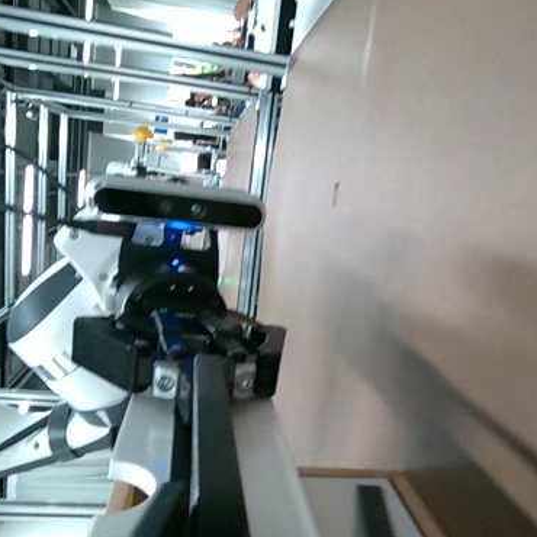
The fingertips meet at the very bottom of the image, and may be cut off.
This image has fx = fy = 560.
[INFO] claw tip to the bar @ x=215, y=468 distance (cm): 2
